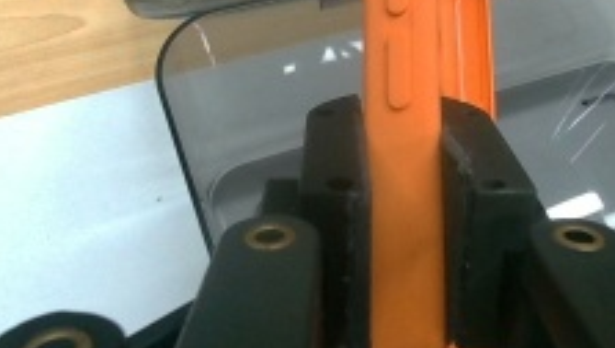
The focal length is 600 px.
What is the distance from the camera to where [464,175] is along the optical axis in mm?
85

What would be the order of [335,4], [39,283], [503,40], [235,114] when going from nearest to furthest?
[335,4] → [39,283] → [235,114] → [503,40]

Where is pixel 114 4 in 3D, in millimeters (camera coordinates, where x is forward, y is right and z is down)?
(325, -100, -88)

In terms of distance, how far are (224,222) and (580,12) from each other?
0.212 m

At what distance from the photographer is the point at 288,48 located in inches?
11.38

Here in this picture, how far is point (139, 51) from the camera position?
1.023 feet

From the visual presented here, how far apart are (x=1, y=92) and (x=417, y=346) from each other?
0.275 metres

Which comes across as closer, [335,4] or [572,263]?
[572,263]

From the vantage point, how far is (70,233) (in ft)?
0.817

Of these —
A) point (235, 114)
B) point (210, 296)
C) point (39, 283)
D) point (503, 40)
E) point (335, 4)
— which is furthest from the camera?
point (503, 40)

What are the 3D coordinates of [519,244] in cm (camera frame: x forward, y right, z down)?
(8.2, 3.0, 1.0)

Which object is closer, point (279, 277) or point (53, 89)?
point (279, 277)

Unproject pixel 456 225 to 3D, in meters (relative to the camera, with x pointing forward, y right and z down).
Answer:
(0.086, 0.022, 0.007)

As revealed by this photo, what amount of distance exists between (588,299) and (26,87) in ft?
0.964

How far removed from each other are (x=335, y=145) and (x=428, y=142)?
0.015 metres

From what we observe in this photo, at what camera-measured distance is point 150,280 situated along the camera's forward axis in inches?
9.51

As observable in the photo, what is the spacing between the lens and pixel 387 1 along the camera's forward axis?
103 mm

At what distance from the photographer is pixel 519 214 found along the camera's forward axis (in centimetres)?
8.1

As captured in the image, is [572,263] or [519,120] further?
[519,120]

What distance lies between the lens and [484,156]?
0.296 feet

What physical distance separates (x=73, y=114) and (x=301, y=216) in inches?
8.43

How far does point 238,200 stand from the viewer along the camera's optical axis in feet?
0.838
